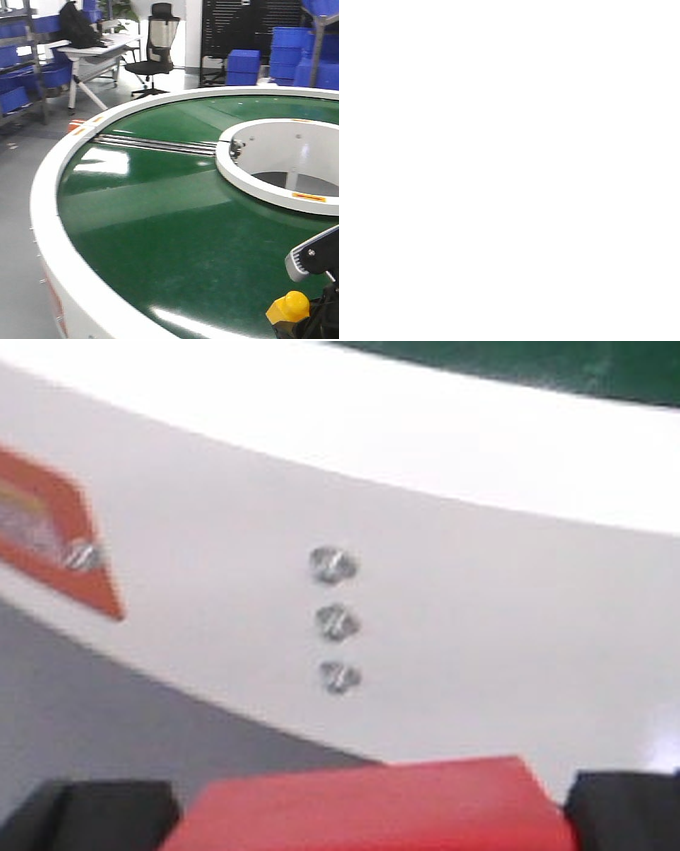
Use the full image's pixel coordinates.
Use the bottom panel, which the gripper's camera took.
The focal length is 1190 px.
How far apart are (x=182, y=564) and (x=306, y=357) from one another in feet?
0.41

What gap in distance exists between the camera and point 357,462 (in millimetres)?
429

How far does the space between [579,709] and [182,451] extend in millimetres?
194

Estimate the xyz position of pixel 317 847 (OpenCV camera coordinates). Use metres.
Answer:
(-0.002, 0.019, 0.093)

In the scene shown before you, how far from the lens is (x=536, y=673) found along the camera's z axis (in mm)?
484

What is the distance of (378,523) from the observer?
446 millimetres

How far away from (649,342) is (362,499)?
0.16 m

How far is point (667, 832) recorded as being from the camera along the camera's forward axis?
0.322 feet

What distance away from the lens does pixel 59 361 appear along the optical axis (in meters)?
0.46

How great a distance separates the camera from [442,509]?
1.388ft

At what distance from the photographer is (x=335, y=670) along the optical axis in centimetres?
54.8

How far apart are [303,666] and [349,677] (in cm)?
2.4

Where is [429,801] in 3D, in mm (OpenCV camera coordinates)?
(8, 18, 108)

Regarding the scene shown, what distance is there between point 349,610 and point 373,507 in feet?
0.24

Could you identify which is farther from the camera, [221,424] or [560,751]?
[560,751]

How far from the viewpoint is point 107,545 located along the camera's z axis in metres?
0.55

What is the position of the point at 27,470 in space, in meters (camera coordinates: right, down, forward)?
(-0.138, -0.056, 0.535)

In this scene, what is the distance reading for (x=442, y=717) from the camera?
21.25 inches

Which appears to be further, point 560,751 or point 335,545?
point 560,751

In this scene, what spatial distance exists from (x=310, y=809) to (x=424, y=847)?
0.054ft

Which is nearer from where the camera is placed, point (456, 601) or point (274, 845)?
point (274, 845)

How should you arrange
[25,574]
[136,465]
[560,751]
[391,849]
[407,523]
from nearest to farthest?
[391,849]
[407,523]
[136,465]
[560,751]
[25,574]

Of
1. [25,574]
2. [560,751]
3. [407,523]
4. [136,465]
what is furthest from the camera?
[25,574]
